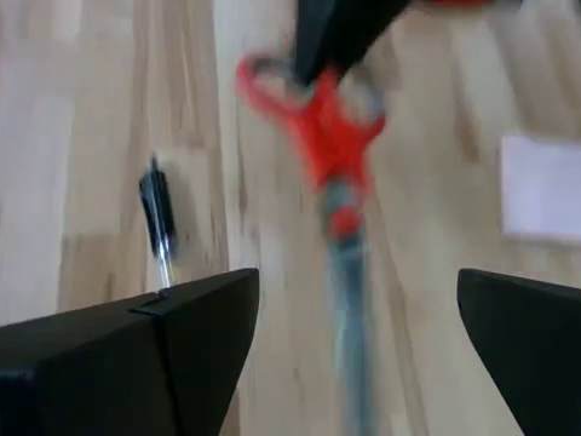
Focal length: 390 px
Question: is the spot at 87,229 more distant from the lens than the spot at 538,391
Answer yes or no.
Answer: yes

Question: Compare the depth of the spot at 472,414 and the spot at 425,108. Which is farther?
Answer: the spot at 425,108

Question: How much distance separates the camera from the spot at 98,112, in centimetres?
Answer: 26.2 centimetres

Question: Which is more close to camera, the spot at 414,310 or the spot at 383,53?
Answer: the spot at 414,310

